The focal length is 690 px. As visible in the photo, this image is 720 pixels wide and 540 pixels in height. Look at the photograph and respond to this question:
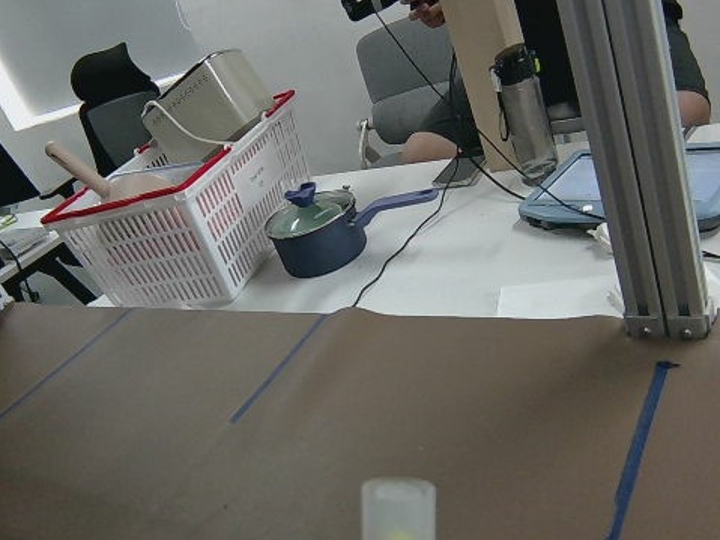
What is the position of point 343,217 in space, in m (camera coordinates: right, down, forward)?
(-0.028, -0.090, 1.181)

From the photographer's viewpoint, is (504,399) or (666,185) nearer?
(666,185)

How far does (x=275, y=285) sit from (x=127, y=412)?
44.4 centimetres

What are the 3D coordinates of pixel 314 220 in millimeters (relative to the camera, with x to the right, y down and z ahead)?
(-78, -85, 1190)

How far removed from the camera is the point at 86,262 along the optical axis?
1.255 m

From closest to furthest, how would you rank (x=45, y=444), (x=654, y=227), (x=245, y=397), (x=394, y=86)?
1. (x=654, y=227)
2. (x=245, y=397)
3. (x=45, y=444)
4. (x=394, y=86)

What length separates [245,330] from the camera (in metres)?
0.906

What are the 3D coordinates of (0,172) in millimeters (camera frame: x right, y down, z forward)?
(-1035, -282, 1965)

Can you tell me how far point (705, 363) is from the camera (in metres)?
0.572

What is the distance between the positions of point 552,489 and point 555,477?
0.038 ft

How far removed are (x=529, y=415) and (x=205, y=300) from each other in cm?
77.2

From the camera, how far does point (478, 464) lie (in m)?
0.565

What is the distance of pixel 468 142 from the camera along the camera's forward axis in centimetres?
144.2

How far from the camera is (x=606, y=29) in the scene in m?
0.487

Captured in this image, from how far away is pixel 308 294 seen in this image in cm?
115.2

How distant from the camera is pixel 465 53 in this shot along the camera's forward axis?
47.63 inches

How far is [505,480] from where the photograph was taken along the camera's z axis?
54.1 cm

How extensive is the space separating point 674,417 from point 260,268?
884mm

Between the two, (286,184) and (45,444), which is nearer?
(45,444)

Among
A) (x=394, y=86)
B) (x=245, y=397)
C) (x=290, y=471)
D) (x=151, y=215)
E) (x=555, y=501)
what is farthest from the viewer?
(x=394, y=86)

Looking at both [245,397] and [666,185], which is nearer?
[666,185]

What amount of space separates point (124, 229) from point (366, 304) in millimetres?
450

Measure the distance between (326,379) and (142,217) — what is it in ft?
1.863
